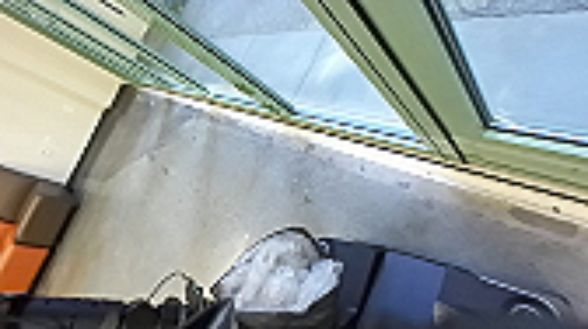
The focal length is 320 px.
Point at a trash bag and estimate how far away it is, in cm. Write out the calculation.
Pixel: (281, 281)
Edge pixels: (222, 278), (337, 278)
Apparent size = 337 − 222 = 115 px
Physical size ≈ 27.1 cm
Distance = focal length × physical size ÷ apparent size = 320 × 27.1 ÷ 115 = 75.4 cm
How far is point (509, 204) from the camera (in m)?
1.011
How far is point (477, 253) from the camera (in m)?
1.011
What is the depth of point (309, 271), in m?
0.723
